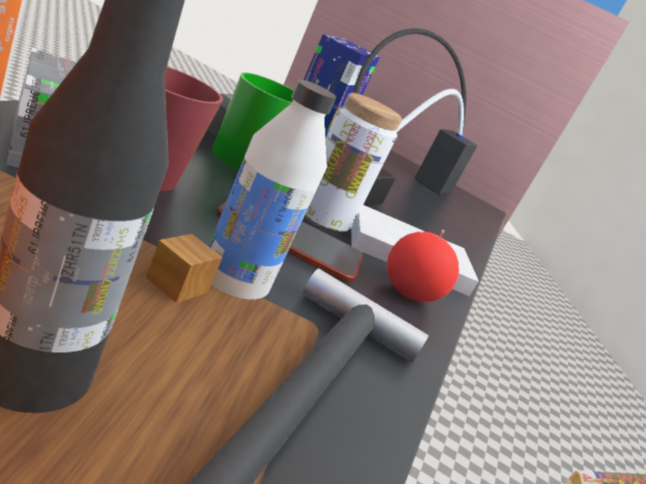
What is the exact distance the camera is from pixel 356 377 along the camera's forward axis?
0.45 metres

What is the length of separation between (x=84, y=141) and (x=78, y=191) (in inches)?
0.85

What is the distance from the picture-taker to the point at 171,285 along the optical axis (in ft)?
1.42

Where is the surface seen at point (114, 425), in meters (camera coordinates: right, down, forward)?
(-0.109, 0.096, 0.316)

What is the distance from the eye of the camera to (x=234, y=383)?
384mm

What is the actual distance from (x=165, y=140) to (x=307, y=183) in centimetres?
17.9

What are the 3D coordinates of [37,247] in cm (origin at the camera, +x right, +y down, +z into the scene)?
(-12.4, 0.2, 26.2)

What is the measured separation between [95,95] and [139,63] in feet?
0.07

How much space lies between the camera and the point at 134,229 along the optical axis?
0.28 m

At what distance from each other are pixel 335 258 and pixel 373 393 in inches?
7.37

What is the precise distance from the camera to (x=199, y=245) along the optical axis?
449mm

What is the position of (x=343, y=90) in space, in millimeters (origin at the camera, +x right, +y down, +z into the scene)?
(28, -212, 822)

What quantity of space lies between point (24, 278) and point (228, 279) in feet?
0.68

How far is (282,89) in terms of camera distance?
765 millimetres

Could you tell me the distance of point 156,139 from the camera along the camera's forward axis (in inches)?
10.33

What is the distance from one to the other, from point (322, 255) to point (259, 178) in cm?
17.3

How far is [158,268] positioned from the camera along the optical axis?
0.44 m

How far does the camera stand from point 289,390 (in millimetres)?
359
